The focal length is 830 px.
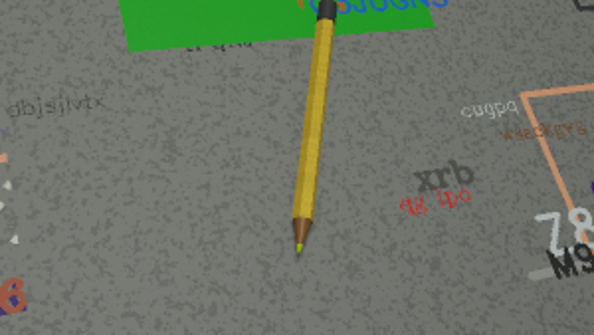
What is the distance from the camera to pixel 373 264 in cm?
34.6

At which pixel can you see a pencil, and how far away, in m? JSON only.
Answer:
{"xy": [313, 121], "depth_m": 0.358}

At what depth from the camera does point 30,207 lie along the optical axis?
1.044ft

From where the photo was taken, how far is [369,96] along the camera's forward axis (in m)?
0.382

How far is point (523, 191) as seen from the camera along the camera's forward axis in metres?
0.382

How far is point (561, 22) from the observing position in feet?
1.431

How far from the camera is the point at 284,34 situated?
0.385 m
